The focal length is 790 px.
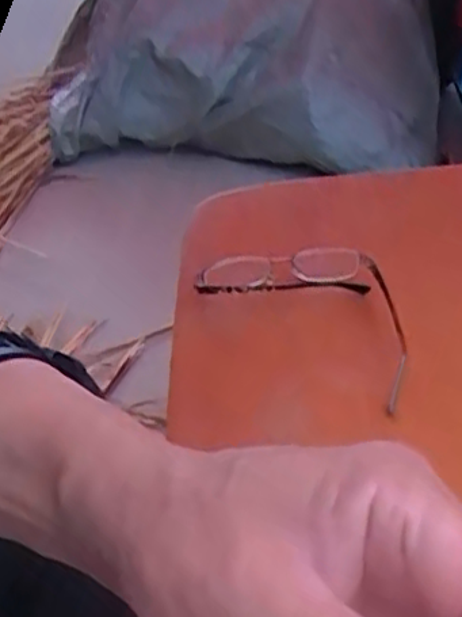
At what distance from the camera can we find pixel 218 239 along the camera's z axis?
0.62 metres

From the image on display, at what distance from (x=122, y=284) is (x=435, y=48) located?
2.303ft

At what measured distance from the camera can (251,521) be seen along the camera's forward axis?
18.7cm

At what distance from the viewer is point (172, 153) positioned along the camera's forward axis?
1434 mm

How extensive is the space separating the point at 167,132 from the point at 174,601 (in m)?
1.31

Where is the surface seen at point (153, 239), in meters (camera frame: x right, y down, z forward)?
(-0.130, -0.116, 1.338)

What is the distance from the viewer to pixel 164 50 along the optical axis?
4.466 ft

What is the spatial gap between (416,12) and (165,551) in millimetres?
1377

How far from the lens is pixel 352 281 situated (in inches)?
23.08

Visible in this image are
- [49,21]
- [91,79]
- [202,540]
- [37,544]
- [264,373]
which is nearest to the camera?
[202,540]

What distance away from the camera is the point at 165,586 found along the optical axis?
0.610 feet

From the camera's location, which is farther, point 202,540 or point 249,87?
point 249,87

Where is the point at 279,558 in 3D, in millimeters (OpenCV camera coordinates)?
(11, 58, 180)

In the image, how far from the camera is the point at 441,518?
0.558 ft

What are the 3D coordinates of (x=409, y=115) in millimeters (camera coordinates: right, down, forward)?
(305, -327, 1335)

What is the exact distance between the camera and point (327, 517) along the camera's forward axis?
184 mm

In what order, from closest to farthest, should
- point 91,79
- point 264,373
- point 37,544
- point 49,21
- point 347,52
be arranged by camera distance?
point 37,544 < point 264,373 < point 347,52 < point 91,79 < point 49,21

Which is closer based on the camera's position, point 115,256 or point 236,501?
point 236,501

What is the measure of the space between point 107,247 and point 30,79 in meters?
0.52

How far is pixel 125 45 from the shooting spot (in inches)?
54.06

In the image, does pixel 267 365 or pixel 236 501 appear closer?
pixel 236 501

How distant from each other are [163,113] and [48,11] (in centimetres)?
52.3

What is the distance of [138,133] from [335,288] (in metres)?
0.96
